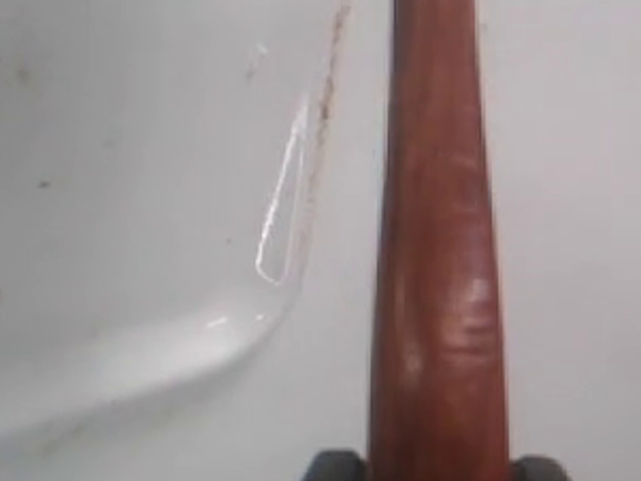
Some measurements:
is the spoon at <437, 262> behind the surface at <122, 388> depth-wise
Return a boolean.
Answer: False
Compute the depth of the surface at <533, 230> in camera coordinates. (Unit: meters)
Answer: 0.396 meters
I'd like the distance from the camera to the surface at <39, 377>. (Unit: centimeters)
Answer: 28.8 centimeters
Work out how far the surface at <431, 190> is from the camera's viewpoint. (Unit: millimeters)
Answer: 109 millimeters
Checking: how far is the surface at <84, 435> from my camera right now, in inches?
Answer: 12.2 inches
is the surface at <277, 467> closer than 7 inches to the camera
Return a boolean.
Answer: False
